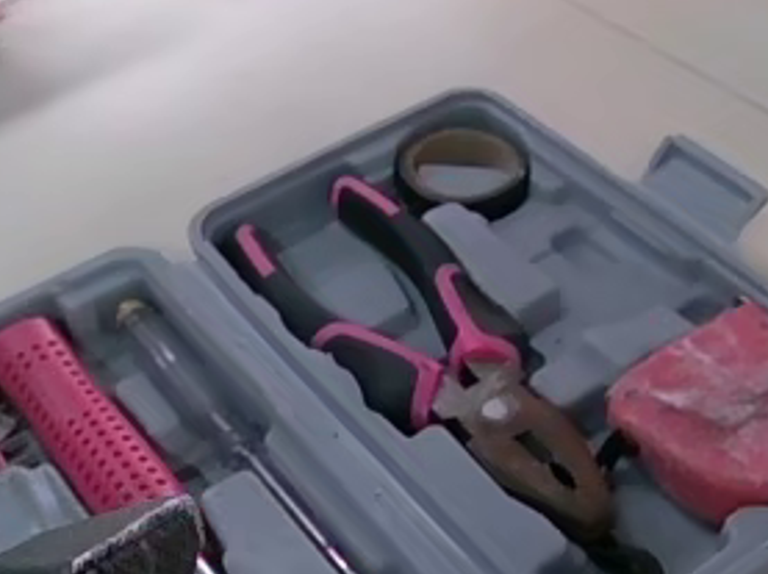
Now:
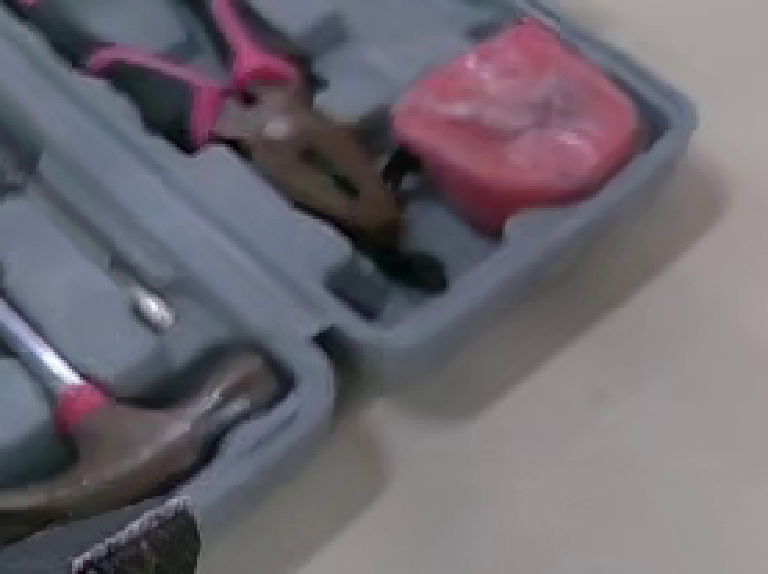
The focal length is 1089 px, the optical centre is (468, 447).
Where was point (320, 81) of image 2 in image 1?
[537, 358]
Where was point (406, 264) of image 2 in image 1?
[622, 562]
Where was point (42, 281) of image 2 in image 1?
[261, 561]
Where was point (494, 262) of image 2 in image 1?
[714, 564]
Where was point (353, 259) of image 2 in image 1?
[567, 551]
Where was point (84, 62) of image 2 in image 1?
[311, 336]
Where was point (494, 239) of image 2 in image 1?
[713, 536]
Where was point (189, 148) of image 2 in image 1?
[409, 429]
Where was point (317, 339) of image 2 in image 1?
out of view
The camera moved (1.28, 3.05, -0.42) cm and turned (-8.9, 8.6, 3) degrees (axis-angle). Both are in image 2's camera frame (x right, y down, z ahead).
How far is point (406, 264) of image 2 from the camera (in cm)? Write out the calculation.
Same point in image 1: (622, 562)
Lens distortion: small
Without the rotation = (622, 562) rotated by (8.9, -8.6, -3) degrees = (458, 388)
Disparity in y = 388 - 264 = 124 px
Pixels from centre = 388 - 447 = -59 px
Depth = (focal length * move down - pixels from centre * move ahead) / disparity = (1089 * 3.05 - (-59) * (-0.42)) / 124 = (3321.45 - 24.78) / 124 = 3296.67 / 124 = 26.6 cm
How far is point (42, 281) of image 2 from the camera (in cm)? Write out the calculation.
Same point in image 1: (261, 561)
Lens distortion: small
Without the rotation = (261, 561) rotated by (8.9, -8.6, -3) degrees = (89, 408)
Disparity in y = 408 - 281 = 127 px
Pixels from centre = 408 - 447 = -39 px
Depth = (focal length * move down - pixels from centre * move ahead) / disparity = (1089 * 3.05 - (-39) * (-0.42)) / 127 = (3321.45 - 16.38) / 127 = 3305.07 / 127 = 26.0 cm
